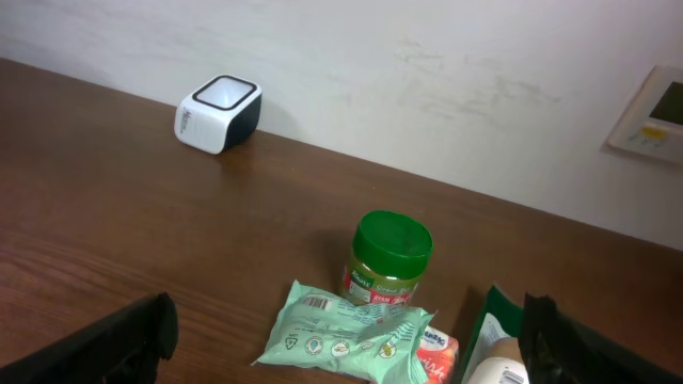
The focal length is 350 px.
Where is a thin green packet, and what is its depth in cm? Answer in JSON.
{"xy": [343, 337], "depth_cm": 24.4}
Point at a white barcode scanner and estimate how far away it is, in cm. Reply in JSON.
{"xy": [219, 111], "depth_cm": 50.4}
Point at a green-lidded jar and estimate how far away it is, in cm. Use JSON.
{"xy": [392, 239], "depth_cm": 28.3}
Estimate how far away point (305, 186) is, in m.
0.501
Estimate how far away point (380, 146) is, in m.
0.616
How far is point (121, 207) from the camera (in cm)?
37.2
